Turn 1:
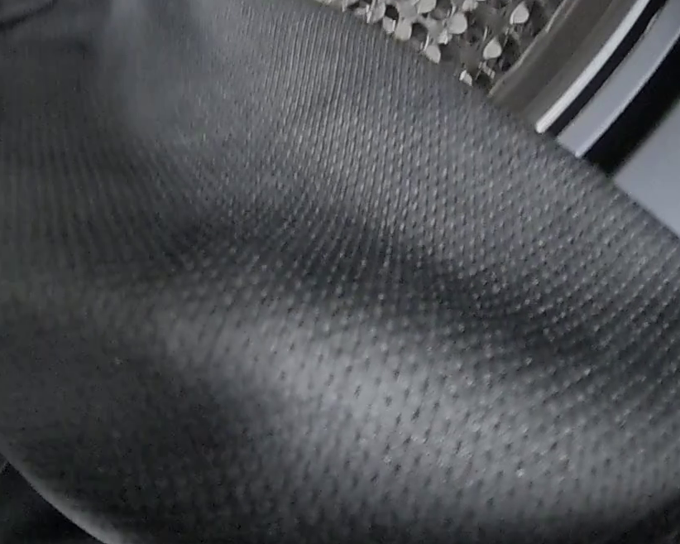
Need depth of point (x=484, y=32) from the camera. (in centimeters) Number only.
24.2
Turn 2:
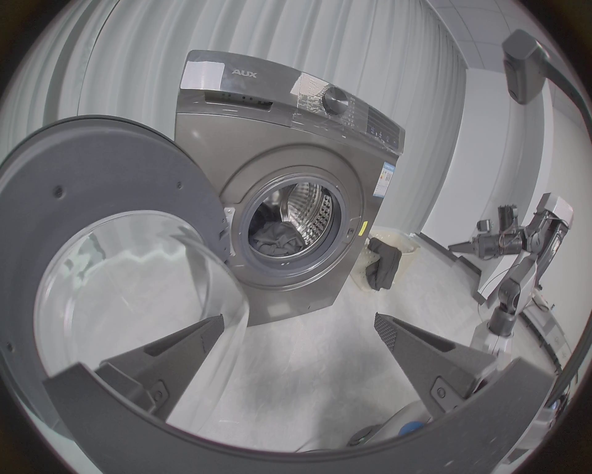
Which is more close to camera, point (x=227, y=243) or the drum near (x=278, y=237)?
point (x=227, y=243)
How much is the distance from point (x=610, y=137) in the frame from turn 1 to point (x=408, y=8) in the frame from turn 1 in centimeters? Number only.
20.7
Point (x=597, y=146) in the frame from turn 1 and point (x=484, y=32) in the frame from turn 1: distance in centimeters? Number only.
15.2
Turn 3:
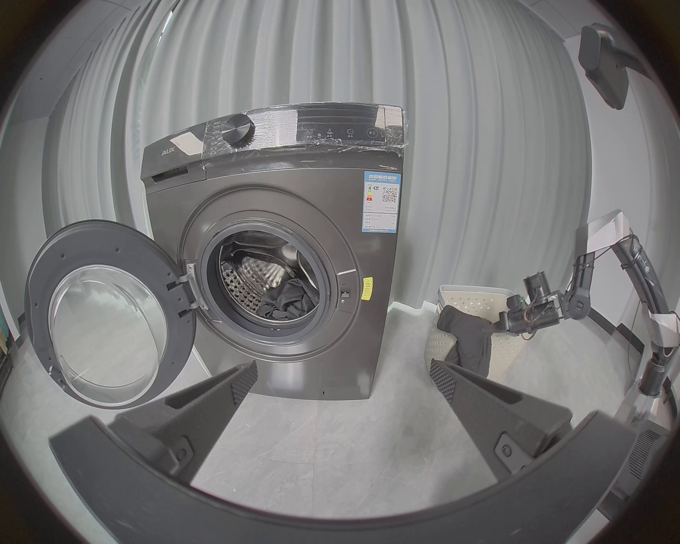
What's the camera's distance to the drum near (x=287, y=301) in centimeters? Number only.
54.3
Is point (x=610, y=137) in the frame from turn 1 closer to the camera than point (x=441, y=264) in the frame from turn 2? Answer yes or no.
yes
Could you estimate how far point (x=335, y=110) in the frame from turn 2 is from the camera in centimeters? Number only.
27.2
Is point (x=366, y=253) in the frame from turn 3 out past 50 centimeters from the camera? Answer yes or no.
no
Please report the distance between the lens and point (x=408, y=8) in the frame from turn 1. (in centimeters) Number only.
27.4
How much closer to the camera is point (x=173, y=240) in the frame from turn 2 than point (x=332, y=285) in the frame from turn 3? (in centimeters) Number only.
22.8
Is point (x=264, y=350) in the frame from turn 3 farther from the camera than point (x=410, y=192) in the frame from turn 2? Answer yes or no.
no
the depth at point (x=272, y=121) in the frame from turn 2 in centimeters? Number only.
26.3
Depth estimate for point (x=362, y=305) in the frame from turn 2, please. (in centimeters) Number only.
85.2
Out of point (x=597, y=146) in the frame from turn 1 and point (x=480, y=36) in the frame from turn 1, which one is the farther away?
point (x=480, y=36) in the frame from turn 1
